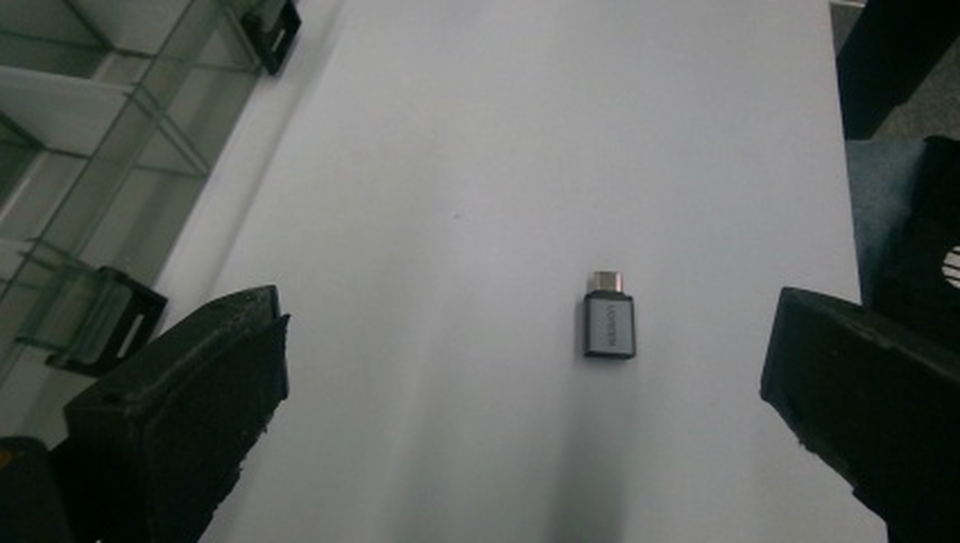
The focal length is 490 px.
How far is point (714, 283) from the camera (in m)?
0.158
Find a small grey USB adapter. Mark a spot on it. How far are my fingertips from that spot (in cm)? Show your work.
Where the fingertips would meet: at (521, 304), depth ≈ 11.4 cm
Small grey USB adapter: at (607, 304), depth ≈ 14.7 cm
Forward = object depth - fingertip depth = 14.7 - 11.4 = 3.3 cm
Right of the fingertips ≈ 2.9 cm
Down from the fingertips ≈ 0.2 cm
Straight-line distance = √(forward² + right² + down²) = √(3.3² + 2.9² + 0.2²) = 4.4 cm
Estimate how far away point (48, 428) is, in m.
0.113
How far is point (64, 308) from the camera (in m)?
0.118
